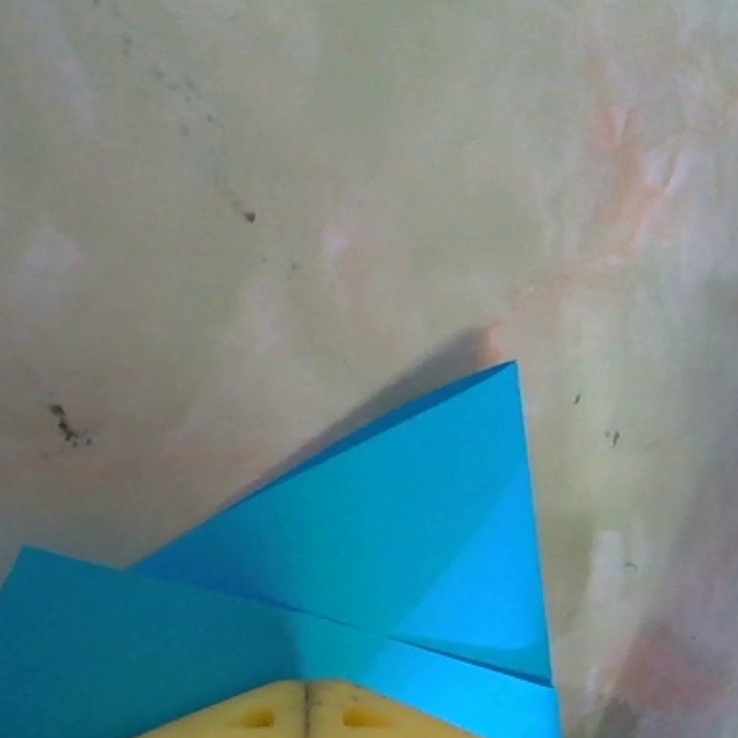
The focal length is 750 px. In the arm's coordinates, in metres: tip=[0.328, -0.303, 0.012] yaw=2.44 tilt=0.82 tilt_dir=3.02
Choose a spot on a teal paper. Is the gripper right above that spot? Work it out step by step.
Teal paper: at (92, 656)
Going straight down, the gripper lands at: (307, 672)
Error right in the picture ~ -0.029 m
Error up in the picture ~ 0.010 m
Picture right, in the arm's axes = (cos(yaw), sin(yaw)) = (cos(2.44), sin(2.44)) = (-0.764, 0.645)
Picture up, in the arm's axes = (-sin(yaw), cos(yaw)) = (-0.645, -0.764)
Move = error right * picture right + error up * picture up = -0.029 * (-0.764, 0.645) + 0.010 * (-0.645, -0.764) = (0.016, -0.026) m
Target = tip + move = (0.328, -0.303) + (0.016, -0.026) = (0.344, -0.329) m
Length of the move = sqrt(0.016**2 + (-0.026)**2) = 0.031 m
Lined up (within 0.02 m)? 0.031 >= 0.02, so no
